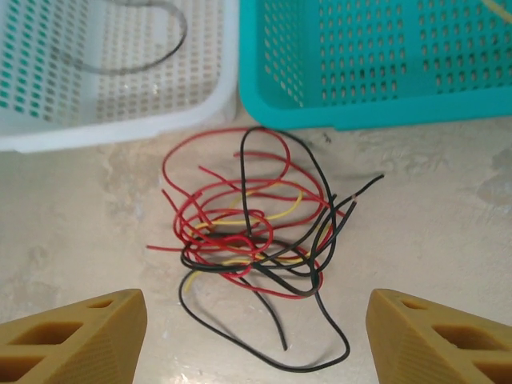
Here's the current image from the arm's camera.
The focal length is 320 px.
With x growing to the right, is centre_x minus the teal basket seen at [342, 64]'s x less than zero?
A) no
B) yes
B
A hand reaching in from which edge of the photo is less likely to knock the white basket seen at [58, 106], left or right?
A) right
B) left
A
